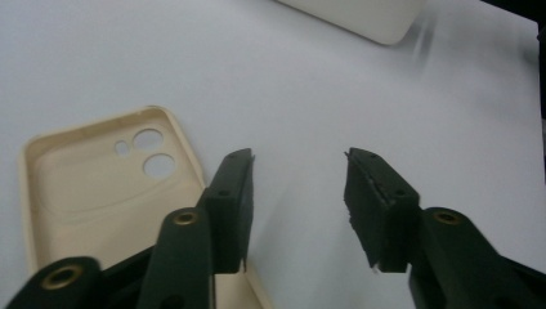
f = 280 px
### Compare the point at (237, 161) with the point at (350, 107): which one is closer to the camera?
The point at (237, 161)

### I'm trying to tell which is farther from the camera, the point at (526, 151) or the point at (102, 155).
The point at (526, 151)

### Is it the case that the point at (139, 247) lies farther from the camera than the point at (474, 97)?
No

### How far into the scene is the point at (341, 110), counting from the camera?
About 0.219m

